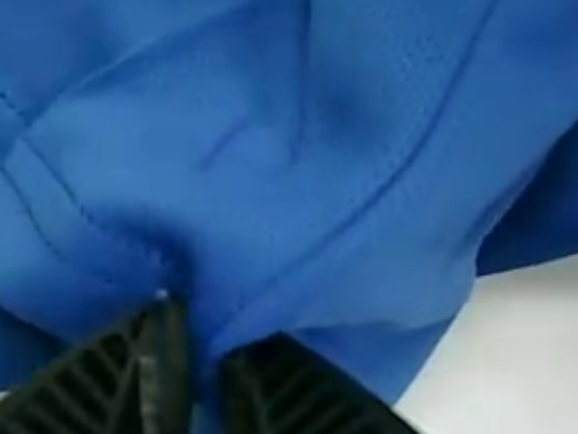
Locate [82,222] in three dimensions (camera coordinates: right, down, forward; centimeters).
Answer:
(-3.1, 0.1, 14.1)

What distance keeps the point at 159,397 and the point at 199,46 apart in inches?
2.42

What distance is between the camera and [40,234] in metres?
0.15

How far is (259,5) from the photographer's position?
0.16m

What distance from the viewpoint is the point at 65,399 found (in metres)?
0.11

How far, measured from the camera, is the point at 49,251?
0.476 ft

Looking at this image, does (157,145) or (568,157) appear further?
(568,157)

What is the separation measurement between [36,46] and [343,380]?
8.4 centimetres

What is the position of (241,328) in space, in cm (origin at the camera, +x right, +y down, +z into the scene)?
(-0.7, 1.5, 13.0)

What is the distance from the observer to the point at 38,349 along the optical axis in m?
0.19

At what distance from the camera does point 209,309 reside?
13.1cm

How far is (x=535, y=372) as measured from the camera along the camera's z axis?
0.640ft

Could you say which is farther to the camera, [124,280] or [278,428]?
[124,280]

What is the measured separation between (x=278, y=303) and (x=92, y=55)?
0.06m

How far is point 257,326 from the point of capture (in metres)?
0.13

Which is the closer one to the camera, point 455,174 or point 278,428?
point 278,428

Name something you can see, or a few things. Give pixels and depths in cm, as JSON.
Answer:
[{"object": "blue shirt", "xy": [416, 15], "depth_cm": 13.9}]

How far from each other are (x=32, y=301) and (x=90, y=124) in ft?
0.10
